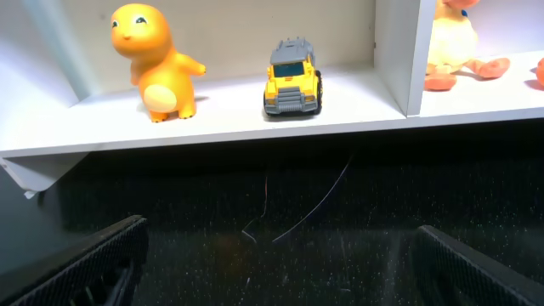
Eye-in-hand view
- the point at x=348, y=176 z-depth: 14 in
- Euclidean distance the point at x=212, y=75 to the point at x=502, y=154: 17 in
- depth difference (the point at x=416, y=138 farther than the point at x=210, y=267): 5 in
